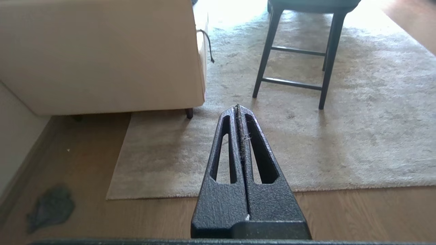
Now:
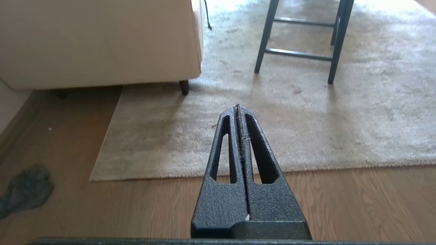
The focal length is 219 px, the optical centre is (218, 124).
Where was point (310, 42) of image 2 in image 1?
[304, 67]
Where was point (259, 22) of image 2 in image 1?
[257, 47]
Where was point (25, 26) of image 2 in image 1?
[55, 67]
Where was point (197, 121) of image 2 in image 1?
[201, 144]
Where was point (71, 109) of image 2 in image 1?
[87, 131]
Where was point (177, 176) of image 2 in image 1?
[184, 196]
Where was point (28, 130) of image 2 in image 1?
[49, 151]
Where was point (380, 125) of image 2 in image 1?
[363, 149]
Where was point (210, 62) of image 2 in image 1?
[212, 86]
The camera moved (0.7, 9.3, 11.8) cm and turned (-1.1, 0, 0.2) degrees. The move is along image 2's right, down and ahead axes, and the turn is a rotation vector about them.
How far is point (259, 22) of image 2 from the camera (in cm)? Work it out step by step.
In image 1: (257, 47)
Lens distortion: small
With the camera's turn undone = (257, 47) rotated by (1.1, 0, -0.2) degrees = (257, 42)
Parallax in y = 42 - 22 = 20 px
Pixels from centre = 42 - 124 = -82 px
Depth = (focal length * move down - pixels from centre * move ahead) / parallax = (219 * 9.3 - (-82) * 11.8) / 20 = (2036.7 - (-967.6)) / 20 = 3004.3 / 20 = 150.2 cm
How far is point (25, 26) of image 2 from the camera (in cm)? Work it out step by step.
In image 1: (55, 67)
Lens distortion: small
With the camera's turn undone = (55, 67) rotated by (1.1, 0, -0.2) degrees = (54, 63)
Parallax in y = 63 - 26 = 37 px
Pixels from centre = 63 - 124 = -61 px
Depth = (focal length * move down - pixels from centre * move ahead) / parallax = (219 * 9.3 - (-61) * 11.8) / 37 = (2036.7 - (-719.8)) / 37 = 2756.5 / 37 = 74.5 cm
